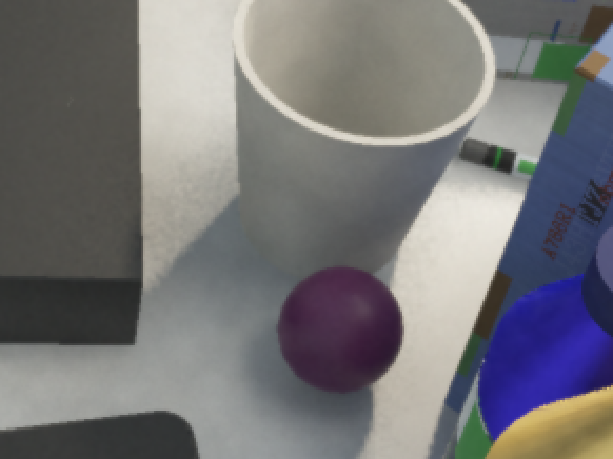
**Question:** depth of the cup located at (354,81)
[centimeters] Return JSON.
**Answer:** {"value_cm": 55.4}

**Question:** depth of the ball located at (340,329)
[centimeters] Return JSON.
**Answer:** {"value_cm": 48.9}

**Question:** depth of point (274,70)
[centimeters] Return JSON.
**Answer:** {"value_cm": 53.8}

**Question:** depth of point (167,432)
[centimeters] Return JSON.
**Answer:** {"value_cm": 49.0}

**Question:** depth of point (85,154)
[centimeters] Return JSON.
**Answer:** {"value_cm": 51.8}

**Question:** depth of point (380,234)
[centimeters] Return JSON.
**Answer:** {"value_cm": 52.3}

**Question:** I'd like the distance from the camera to point (441,329). [centimeters] Return JSON.
**Answer:** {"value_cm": 54.0}

**Question:** Tell me the distance from the camera to point (582,173). [centimeters] Return JSON.
**Answer:** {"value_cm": 42.1}

